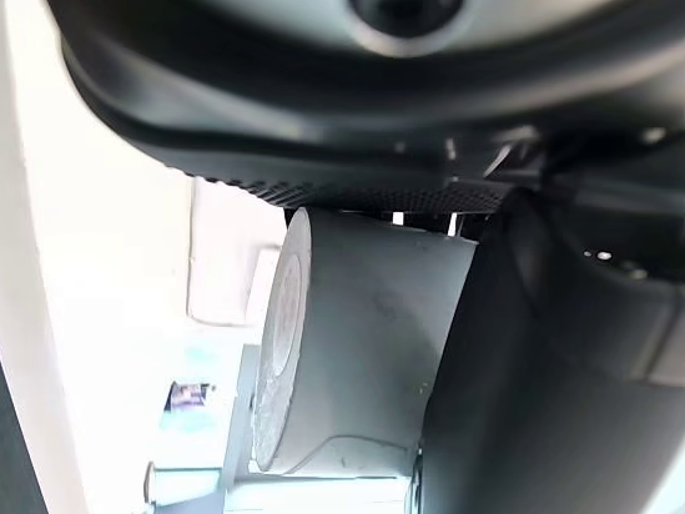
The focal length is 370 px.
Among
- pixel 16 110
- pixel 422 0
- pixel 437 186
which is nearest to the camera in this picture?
pixel 422 0

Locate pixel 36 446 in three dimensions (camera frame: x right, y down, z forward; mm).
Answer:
(-273, 170, 346)

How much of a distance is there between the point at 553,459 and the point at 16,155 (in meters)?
0.296

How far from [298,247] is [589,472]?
7.2 centimetres

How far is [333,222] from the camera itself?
87 mm

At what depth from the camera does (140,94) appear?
0.054 m

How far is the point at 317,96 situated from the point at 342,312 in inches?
1.64

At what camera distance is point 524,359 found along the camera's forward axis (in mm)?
49

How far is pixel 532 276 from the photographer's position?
48 millimetres

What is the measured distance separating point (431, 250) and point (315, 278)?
29 mm

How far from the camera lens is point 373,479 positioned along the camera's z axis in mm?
74

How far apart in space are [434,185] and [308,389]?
0.153ft

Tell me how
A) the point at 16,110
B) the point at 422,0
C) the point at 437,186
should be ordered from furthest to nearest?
the point at 16,110 > the point at 437,186 > the point at 422,0

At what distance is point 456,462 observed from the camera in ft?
0.197

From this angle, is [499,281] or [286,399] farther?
[286,399]

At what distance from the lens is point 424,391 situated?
0.242ft

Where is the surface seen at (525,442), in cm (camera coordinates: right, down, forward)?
(2.7, 2.7, 5.0)

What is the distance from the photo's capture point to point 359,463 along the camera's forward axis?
74 millimetres

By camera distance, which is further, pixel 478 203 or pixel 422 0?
pixel 478 203

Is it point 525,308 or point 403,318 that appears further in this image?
point 403,318

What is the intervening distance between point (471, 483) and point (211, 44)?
73 millimetres

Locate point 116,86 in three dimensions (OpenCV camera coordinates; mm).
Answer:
(-29, -22, 54)

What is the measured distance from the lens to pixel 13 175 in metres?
0.235
